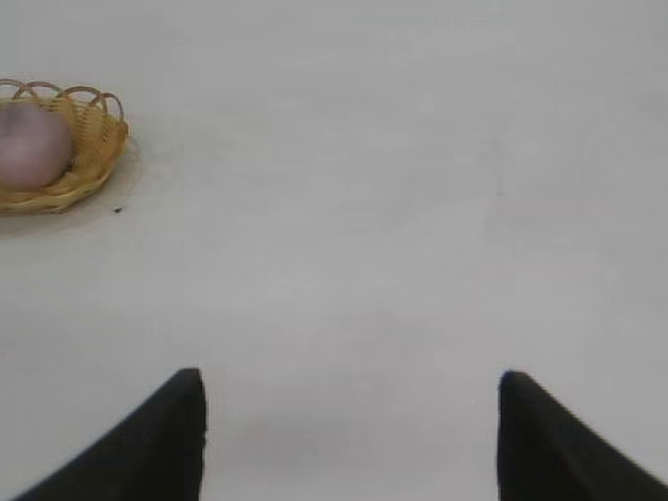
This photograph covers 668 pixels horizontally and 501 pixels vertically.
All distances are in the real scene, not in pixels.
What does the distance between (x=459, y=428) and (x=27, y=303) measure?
250 millimetres

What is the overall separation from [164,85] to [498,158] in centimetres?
26.1

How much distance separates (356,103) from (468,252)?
6.29 inches

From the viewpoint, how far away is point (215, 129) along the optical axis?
479mm

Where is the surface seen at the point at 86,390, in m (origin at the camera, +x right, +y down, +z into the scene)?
(-0.127, 0.072, 0.349)

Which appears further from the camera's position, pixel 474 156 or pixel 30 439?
pixel 474 156

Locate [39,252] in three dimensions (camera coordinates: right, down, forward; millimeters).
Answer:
(-177, 1, 409)

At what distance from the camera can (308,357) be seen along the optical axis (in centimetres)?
35.3

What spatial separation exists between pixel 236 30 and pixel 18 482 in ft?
1.265

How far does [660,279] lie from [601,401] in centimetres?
8.9

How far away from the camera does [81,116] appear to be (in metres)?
0.468

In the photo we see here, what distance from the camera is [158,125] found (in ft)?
1.594

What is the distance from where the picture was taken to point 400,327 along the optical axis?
36.2 centimetres

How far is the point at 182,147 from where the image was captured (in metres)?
0.468

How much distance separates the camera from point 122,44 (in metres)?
0.560

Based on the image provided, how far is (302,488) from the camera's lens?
309mm

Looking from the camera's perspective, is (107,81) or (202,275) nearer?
(202,275)

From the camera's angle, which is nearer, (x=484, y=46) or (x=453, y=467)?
(x=453, y=467)

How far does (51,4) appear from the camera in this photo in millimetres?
610

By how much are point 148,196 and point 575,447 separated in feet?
1.250

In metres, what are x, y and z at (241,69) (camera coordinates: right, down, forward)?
(-0.072, -0.142, 0.525)
